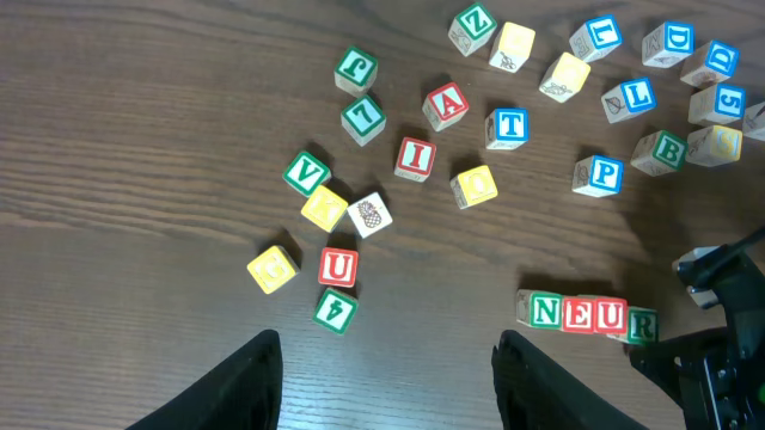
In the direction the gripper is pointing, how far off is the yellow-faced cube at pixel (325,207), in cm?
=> 23.0 cm
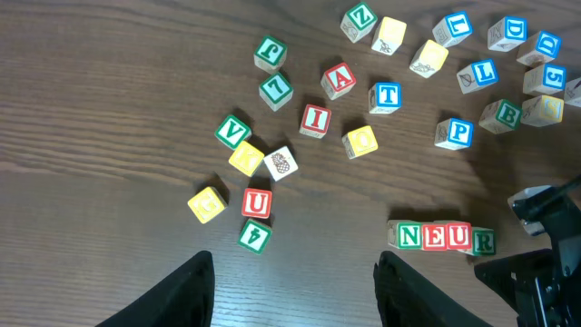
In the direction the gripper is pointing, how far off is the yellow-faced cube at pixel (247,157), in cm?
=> 23.0 cm
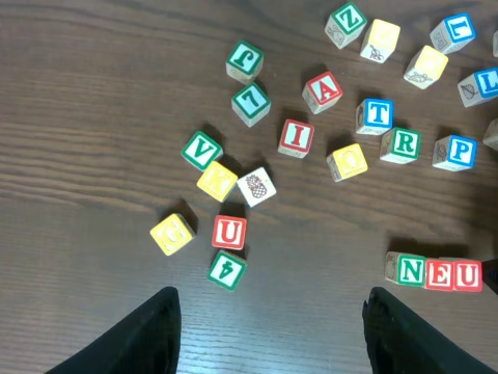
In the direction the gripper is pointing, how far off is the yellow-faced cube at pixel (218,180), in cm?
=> 23.0 cm
